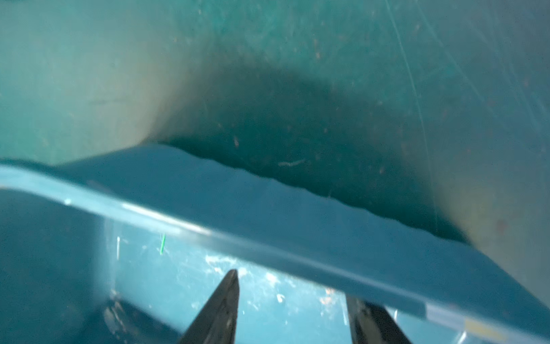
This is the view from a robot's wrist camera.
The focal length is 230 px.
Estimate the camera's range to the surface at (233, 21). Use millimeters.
~100 mm
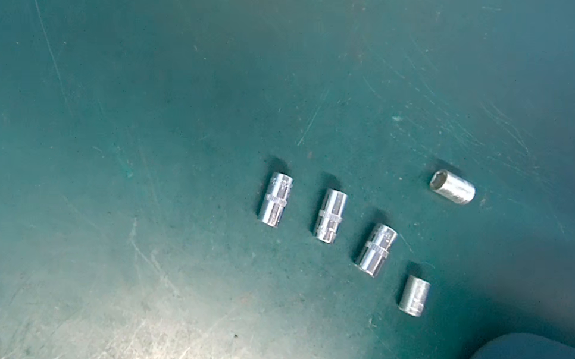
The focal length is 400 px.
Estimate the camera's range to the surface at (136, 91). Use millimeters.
~185 mm
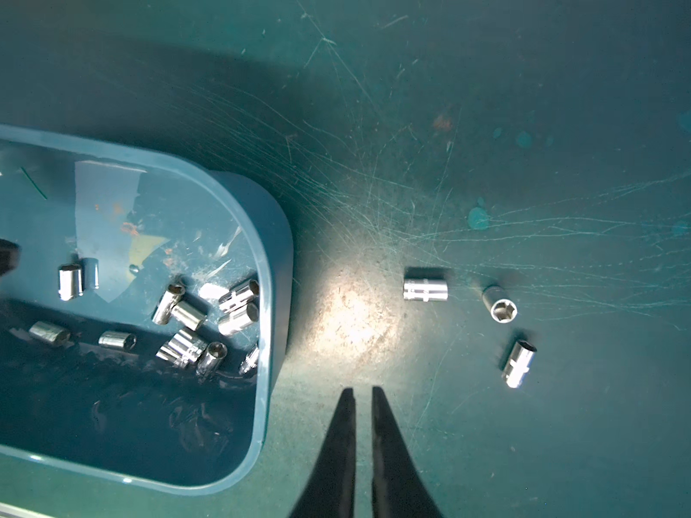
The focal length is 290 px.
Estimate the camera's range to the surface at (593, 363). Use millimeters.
~180 mm
